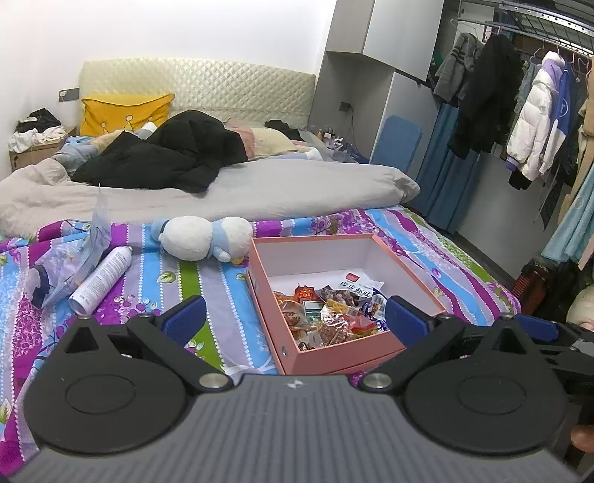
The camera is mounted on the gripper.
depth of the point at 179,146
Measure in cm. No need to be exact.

95 cm.

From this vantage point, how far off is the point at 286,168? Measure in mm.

It's 1145 mm away.

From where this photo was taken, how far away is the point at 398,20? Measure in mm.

It's roughly 1505 mm from the lens.

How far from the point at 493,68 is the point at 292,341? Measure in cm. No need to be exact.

roughly 165 cm

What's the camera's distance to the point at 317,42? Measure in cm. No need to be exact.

Looks like 191 cm.

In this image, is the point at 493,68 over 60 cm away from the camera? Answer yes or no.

yes

